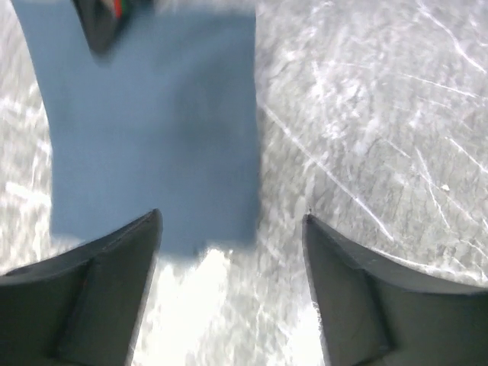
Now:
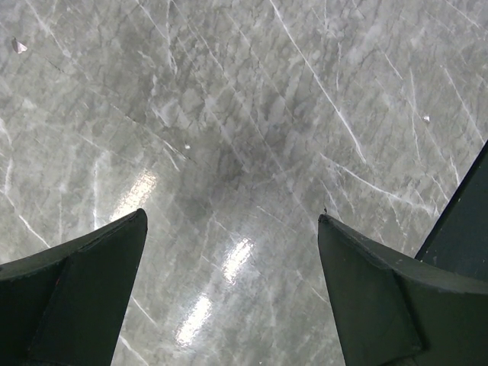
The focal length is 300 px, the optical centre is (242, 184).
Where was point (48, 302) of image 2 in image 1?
on the gripper
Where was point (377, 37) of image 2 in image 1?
[377, 128]
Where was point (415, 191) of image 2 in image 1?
[454, 259]
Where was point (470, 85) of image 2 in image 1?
[483, 148]
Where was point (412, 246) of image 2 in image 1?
hidden
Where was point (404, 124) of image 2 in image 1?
[423, 197]
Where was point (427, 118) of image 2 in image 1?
[446, 187]
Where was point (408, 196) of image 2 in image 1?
[447, 265]
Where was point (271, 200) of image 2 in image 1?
[310, 288]
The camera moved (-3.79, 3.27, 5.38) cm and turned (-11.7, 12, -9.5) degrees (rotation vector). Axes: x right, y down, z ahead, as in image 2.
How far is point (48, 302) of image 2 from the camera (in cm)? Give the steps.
In image 1: it moves with the camera, so can't triangulate
Depth ≈ 7.6 cm
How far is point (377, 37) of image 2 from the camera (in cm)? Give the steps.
In image 1: (377, 128)
Lens distortion: small
Corrected for the turn = (377, 128) rotated by (11.7, -12, 9.5) degrees = (324, 86)
Parallax in x = 324 - 377 = -53 px
Pixels from centre = 324 - 242 = 82 px
Depth = (focal length · move right - pixels from centre · move ahead) / parallax = (300 · (-3.79) - 82 · 5.38) / (-53) = (-1137 - 441.16) / (-53) = -1578.16 / (-53) = 29.8 cm
